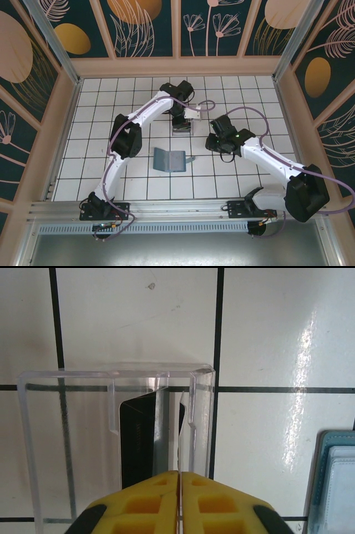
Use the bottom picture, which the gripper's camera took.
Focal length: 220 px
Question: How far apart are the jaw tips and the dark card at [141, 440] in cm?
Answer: 3

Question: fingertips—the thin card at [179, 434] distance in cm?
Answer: 5

